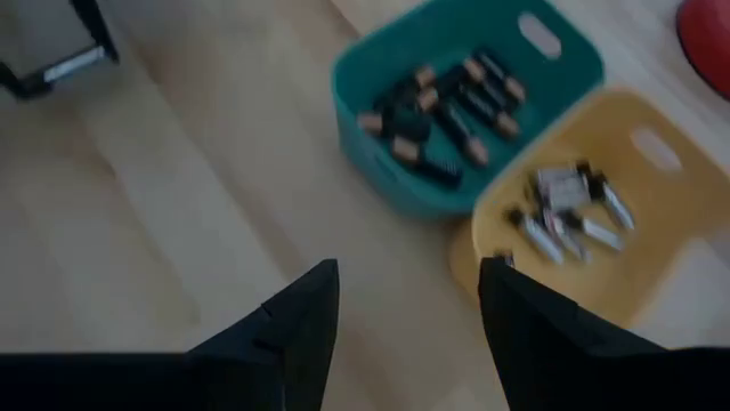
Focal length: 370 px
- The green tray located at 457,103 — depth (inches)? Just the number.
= 10.2
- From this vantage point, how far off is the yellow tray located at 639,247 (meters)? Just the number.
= 0.239
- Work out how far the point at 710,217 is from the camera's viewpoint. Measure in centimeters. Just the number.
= 20.8
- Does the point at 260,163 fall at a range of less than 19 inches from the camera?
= Yep
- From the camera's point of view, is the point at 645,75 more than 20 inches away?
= Nope
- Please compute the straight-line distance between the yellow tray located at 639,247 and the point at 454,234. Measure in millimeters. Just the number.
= 121
